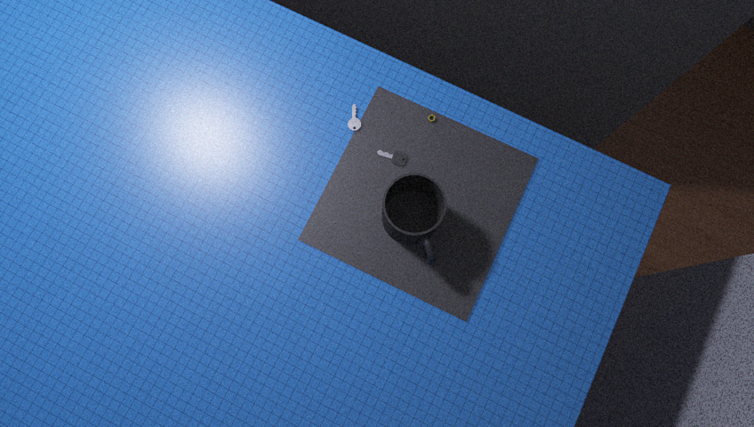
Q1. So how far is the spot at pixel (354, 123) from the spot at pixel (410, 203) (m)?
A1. 0.143

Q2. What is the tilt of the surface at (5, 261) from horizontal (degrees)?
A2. 0

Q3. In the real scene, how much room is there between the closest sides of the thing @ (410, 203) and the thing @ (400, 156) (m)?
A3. 0.035

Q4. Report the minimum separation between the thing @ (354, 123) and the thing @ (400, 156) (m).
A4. 0.043

